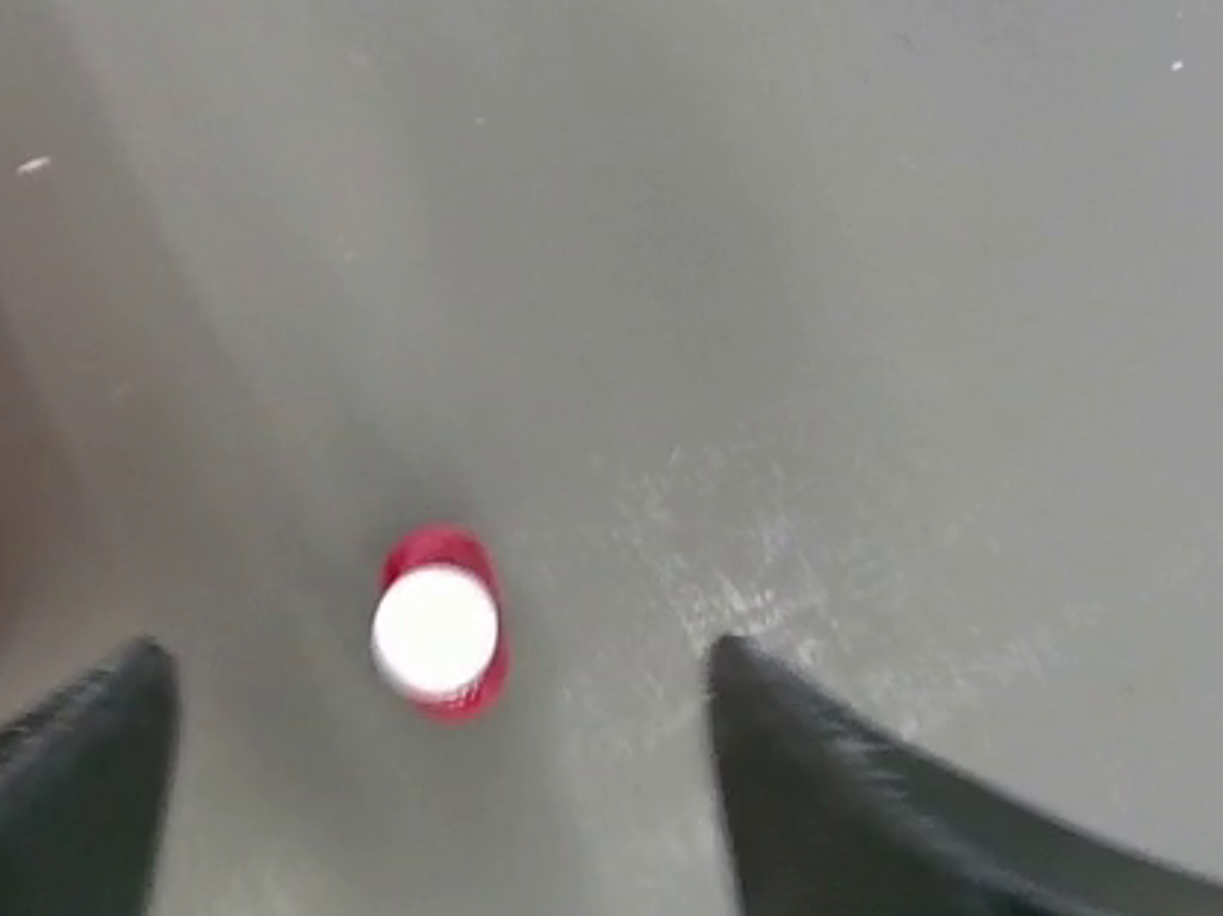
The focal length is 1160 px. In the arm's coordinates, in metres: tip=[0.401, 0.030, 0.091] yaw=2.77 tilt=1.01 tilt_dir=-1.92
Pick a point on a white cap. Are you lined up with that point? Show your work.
White cap: pixel (437, 619)
Going straight down, the gripper lands at: (450, 660)
Offset right in the image ≈ -0.001 m
Offset up in the image ≈ 0.006 m
Image right, in the arm's axes = (cos(yaw), sin(yaw)) = (cos(2.77), sin(2.77)) = (-0.932, 0.363)
Image up, in the arm's axes = (-sin(yaw), cos(yaw)) = (-0.363, -0.932)
Move = offset right · image right + offset up · image up = -0.001 · (-0.932, 0.363) + 0.006 · (-0.363, -0.932) = (-0.001, -0.006) m
Target = tip + move = (0.401, 0.030) + (-0.001, -0.006) = (0.400, 0.024) m
Distance to move = √((-0.001)² + (-0.006)²) = 0.006 m
Lined up (within 0.02 m)? 0.006 < 0.02, so yes
